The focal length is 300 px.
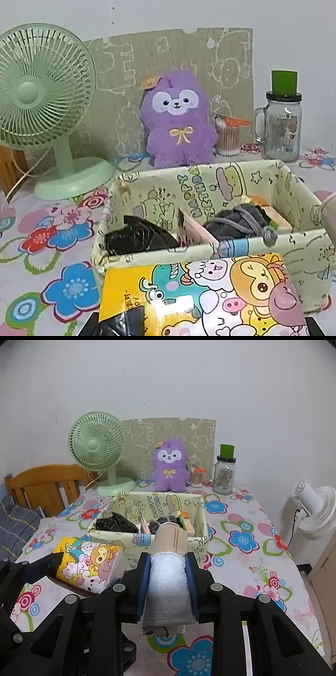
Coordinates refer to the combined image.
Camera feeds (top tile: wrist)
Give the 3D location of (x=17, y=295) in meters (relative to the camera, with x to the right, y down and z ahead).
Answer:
(-0.188, 0.143, 0.314)

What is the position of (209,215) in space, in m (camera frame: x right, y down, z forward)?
(0.049, 0.056, 0.354)

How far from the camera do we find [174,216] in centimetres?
35.4

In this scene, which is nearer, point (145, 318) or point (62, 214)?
point (145, 318)

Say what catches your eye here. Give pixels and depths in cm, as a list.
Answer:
- floral tablecloth (10, 318): 27.8 cm

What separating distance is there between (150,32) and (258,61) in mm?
250

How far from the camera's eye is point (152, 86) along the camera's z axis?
2.047 ft

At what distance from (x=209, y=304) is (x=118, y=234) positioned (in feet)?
0.444

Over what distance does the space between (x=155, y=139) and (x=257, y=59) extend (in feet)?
1.013

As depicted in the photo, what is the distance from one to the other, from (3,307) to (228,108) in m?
0.604

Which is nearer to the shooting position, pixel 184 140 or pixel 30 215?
pixel 30 215

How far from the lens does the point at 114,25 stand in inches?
24.25

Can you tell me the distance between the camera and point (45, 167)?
0.713 metres

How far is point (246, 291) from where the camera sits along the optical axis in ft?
0.316

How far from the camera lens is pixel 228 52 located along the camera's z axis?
650 millimetres

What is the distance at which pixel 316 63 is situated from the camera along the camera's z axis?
2.162 feet

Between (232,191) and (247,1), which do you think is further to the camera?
(247,1)

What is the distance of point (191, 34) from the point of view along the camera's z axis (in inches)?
24.93
